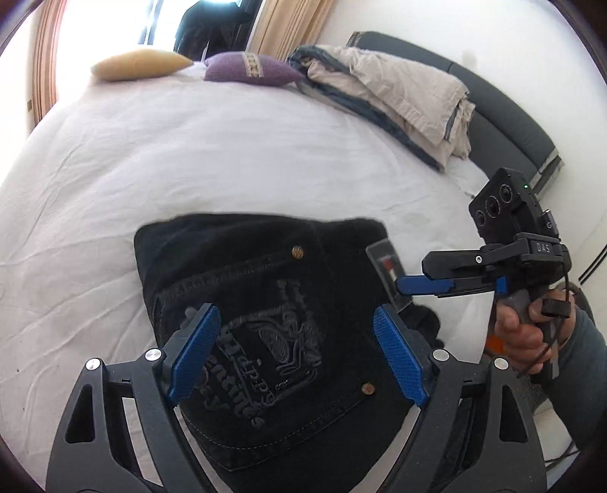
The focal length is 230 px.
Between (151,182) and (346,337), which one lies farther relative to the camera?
(151,182)

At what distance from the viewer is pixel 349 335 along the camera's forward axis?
0.602 ft

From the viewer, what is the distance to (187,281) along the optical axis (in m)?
0.154

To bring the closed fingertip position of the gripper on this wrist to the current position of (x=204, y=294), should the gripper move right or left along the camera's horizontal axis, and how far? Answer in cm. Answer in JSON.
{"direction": "left", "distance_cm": 6.4}

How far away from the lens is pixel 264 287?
0.178m

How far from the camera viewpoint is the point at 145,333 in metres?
0.152

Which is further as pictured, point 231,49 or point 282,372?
point 231,49

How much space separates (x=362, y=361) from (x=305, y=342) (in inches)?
2.13

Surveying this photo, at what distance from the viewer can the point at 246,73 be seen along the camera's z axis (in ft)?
2.485

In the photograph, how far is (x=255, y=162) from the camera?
1.184 feet

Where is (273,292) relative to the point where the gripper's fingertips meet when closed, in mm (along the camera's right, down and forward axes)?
(-17, 4, 48)

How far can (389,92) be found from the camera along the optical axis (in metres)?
0.782

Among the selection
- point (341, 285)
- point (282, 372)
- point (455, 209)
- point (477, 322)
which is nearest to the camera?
point (282, 372)

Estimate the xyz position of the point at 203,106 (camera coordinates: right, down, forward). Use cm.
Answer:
(-23.1, -34.2, 48.1)

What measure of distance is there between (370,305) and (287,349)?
0.318ft

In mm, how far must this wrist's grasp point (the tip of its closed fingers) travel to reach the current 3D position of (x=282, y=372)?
58

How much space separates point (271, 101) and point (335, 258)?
0.658 m

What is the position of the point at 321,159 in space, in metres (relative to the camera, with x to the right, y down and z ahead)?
(0.052, -0.169, 0.451)

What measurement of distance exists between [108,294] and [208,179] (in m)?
0.198

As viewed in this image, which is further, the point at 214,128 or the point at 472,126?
the point at 472,126

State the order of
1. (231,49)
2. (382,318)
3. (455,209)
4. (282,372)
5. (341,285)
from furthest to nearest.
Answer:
(231,49), (455,209), (341,285), (282,372), (382,318)

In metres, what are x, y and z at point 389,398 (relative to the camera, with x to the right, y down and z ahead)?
(0.078, 0.129, 0.152)

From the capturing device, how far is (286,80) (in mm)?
874

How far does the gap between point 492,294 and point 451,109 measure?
835mm

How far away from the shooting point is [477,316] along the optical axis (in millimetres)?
322

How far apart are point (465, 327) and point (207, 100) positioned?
0.778 metres

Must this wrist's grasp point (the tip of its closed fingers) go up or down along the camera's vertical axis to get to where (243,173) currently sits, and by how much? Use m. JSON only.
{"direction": "up", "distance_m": 0.139}
